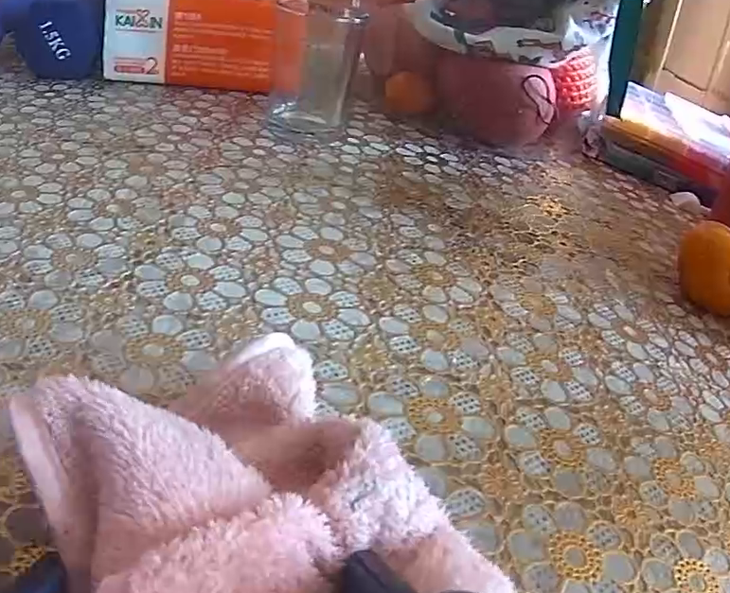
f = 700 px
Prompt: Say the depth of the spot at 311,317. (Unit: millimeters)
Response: That's 266 millimeters.

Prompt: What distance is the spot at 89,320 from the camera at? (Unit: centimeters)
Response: Approximately 23.7 centimeters.

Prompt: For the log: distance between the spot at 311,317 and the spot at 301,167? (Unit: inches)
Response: It comes to 5.3 inches.

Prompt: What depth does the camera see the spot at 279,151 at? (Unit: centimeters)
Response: Roughly 38.9 centimeters.

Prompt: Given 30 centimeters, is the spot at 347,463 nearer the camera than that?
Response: yes

